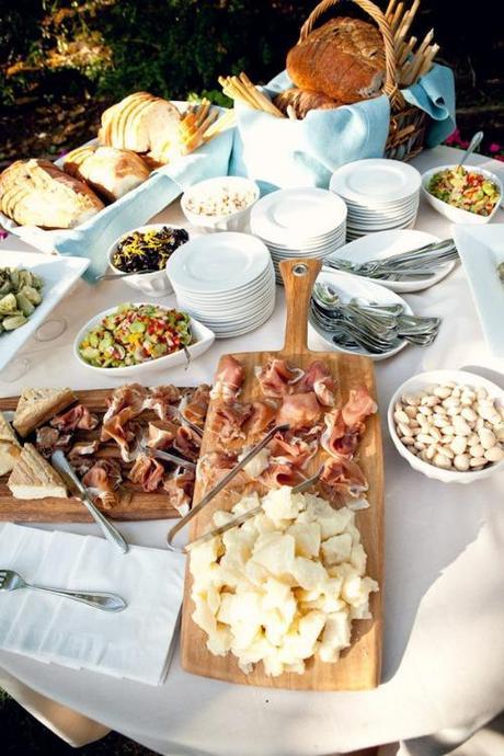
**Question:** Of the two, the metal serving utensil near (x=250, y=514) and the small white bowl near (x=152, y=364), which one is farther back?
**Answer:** The small white bowl.

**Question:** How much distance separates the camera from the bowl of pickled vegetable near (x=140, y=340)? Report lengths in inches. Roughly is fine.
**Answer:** 48in.

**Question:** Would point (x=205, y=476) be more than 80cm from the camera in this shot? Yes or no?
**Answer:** Yes.

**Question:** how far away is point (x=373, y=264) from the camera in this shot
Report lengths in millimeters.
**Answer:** 1291mm.

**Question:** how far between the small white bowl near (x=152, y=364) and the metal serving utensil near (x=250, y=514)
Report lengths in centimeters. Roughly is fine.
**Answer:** 32cm.

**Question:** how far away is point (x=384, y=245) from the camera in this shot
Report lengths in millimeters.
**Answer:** 1340mm.

